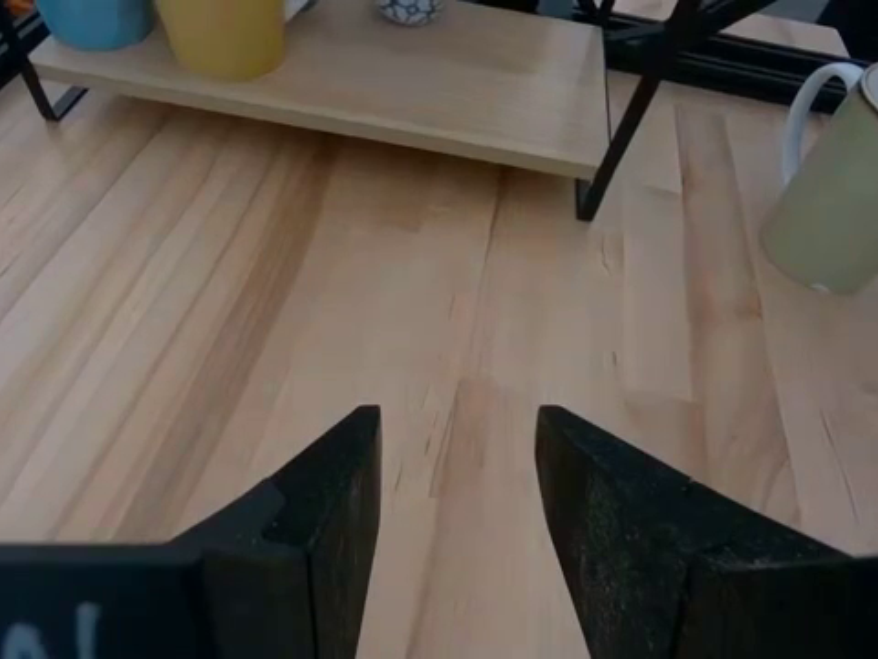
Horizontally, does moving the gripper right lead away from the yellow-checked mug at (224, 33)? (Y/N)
Y
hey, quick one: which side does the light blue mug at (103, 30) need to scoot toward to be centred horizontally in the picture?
right
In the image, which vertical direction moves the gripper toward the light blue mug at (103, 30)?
up
